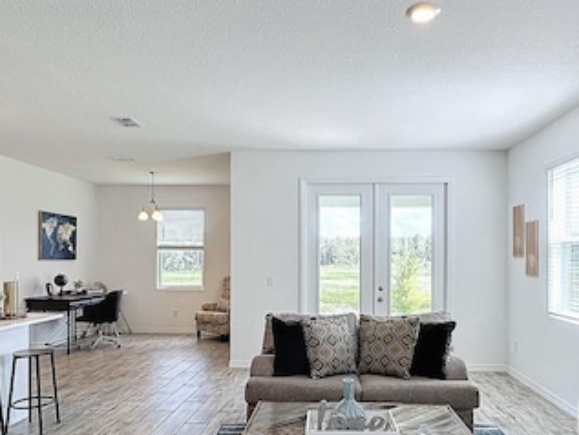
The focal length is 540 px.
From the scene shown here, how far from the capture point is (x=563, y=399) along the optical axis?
14.9 ft

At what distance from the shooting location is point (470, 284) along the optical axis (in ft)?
20.2

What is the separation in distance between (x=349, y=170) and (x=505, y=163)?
1798 mm

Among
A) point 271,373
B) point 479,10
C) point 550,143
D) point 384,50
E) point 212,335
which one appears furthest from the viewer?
point 212,335

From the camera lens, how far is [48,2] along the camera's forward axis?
9.21 ft

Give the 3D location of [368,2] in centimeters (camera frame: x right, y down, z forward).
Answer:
(39, -105, 273)

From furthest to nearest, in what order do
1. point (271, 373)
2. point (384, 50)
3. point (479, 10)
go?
point (271, 373)
point (384, 50)
point (479, 10)

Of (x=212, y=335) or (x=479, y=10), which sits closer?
(x=479, y=10)

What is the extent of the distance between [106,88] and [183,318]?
6059mm

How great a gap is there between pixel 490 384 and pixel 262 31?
428 cm

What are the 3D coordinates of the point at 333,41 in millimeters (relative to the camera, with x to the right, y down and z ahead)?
(264, -1014, 3218)

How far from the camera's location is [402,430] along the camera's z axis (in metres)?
2.70

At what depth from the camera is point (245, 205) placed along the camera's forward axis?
6390 mm

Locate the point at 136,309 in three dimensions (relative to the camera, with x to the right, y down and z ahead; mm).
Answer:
(-2702, 1667, 9667)

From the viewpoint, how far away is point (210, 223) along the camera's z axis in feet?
31.8

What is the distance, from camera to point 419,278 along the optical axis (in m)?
6.24

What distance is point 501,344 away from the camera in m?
6.10

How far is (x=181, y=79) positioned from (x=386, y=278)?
340 centimetres

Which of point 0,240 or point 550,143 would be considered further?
point 0,240

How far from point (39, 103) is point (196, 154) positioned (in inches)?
94.0

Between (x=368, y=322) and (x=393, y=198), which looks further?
(x=393, y=198)

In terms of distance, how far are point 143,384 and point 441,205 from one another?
3850mm

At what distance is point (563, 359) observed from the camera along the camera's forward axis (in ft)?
15.1
